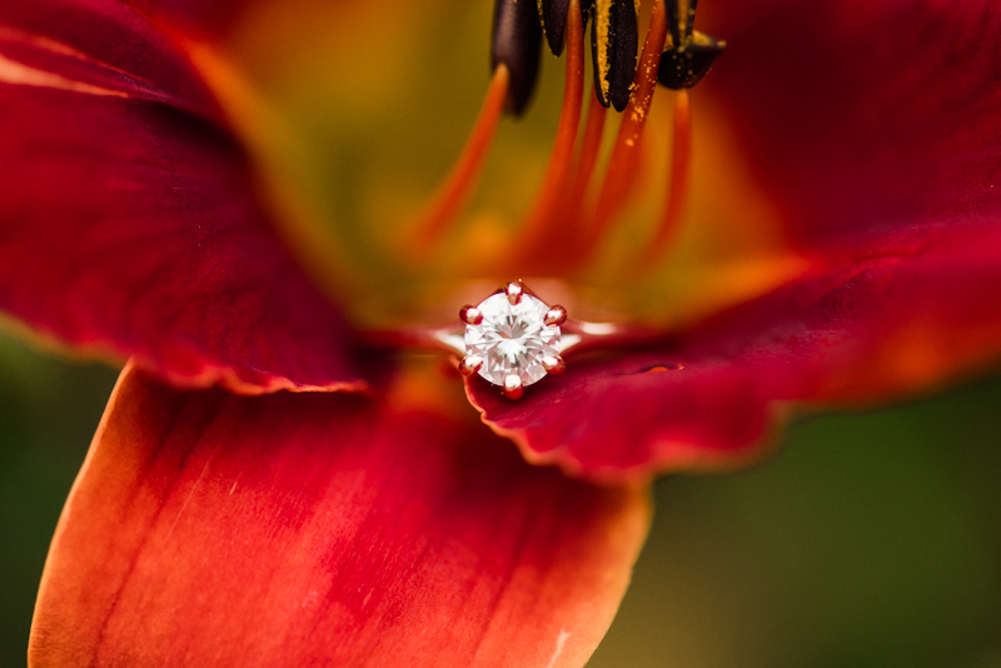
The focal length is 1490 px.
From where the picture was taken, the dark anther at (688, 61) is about 9.8cm away.
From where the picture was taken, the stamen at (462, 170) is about 10.6cm away.
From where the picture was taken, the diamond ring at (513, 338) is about 9.4cm away.
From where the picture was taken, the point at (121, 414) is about 8.8cm away.
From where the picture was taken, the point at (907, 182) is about 10.2cm away.
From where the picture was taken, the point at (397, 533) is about 9.1cm away.
